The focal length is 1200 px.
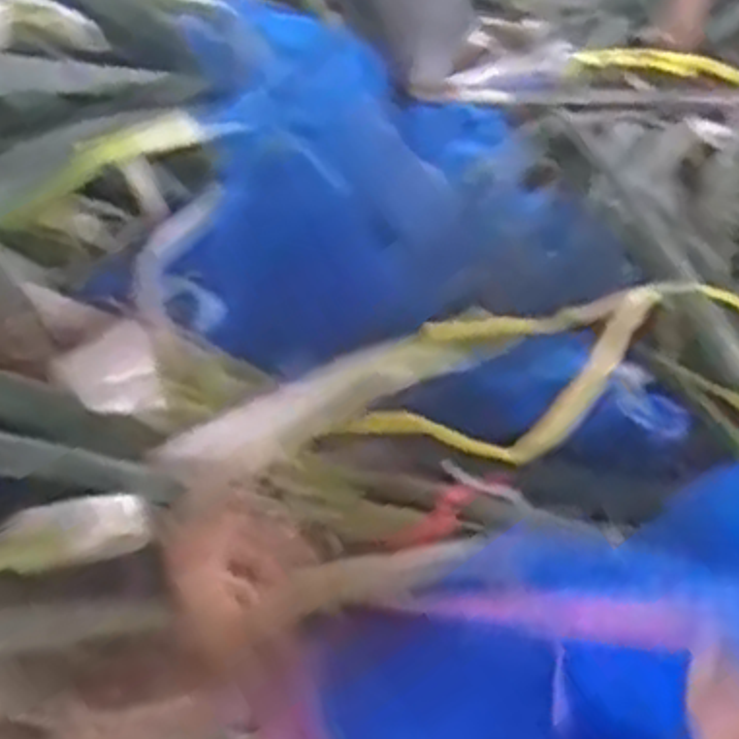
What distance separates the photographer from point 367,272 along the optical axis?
3.011 feet

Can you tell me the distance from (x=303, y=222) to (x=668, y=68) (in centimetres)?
42.9

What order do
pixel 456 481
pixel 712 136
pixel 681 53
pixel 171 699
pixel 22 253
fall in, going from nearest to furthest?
pixel 171 699 → pixel 456 481 → pixel 22 253 → pixel 712 136 → pixel 681 53

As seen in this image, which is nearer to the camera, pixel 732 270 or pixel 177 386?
pixel 177 386

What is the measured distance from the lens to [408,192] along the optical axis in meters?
0.93

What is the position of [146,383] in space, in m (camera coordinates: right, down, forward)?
(-0.147, 0.008, 0.803)

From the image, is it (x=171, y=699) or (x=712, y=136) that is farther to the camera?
(x=712, y=136)

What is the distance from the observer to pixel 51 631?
0.73 meters

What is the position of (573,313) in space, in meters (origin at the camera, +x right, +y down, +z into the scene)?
(0.146, -0.040, 0.852)

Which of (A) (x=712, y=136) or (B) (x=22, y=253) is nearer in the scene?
(B) (x=22, y=253)

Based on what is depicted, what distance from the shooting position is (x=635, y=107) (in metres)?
1.06

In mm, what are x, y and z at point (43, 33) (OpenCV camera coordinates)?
(-272, -281, 1003)

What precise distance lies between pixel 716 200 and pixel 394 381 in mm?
336

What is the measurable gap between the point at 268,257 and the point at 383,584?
0.30 meters

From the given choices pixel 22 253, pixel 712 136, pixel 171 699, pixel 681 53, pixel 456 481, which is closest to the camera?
pixel 171 699

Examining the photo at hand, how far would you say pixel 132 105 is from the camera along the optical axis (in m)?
0.93

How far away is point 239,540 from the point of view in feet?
2.41

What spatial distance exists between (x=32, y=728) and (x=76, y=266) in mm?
341

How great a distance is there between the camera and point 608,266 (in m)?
0.89

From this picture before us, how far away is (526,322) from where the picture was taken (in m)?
0.85

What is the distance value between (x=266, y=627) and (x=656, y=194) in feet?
1.51

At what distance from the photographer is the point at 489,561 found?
0.72 m

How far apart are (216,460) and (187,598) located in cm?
10.5
